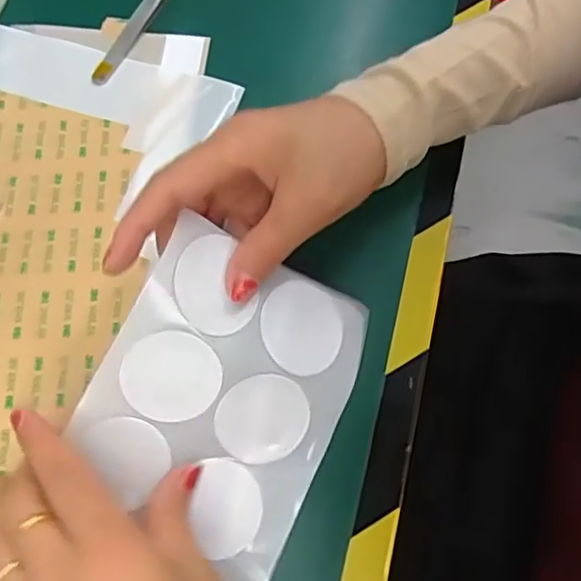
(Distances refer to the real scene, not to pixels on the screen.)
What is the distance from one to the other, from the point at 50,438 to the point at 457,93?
0.736 ft

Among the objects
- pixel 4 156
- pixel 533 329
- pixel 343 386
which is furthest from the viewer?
pixel 533 329

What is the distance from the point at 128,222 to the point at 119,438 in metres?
0.097

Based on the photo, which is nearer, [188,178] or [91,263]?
[188,178]

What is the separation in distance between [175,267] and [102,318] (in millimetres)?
75

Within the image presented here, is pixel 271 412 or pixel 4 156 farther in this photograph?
pixel 4 156

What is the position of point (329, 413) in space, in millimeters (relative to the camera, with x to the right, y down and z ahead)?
(18, 57, 274)

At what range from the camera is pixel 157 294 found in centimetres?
23.9

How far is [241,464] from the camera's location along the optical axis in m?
0.265

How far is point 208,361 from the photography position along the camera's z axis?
0.248 metres

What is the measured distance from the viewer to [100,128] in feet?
1.068

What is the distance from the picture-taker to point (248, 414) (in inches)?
10.24

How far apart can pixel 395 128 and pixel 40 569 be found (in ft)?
0.714

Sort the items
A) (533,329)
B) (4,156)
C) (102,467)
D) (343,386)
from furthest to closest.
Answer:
(533,329), (4,156), (343,386), (102,467)

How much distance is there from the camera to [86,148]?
32.3 cm

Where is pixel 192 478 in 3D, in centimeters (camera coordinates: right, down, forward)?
(-4.2, 8.1, 25.0)

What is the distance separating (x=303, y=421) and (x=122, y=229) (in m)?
0.119

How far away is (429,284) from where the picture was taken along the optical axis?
332 mm

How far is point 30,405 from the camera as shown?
10.88 inches

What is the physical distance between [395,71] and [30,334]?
0.217 m

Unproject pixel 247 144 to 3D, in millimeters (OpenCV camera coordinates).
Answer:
(-17, -57, 223)

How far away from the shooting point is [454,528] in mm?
387

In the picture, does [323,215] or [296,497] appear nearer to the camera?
[323,215]
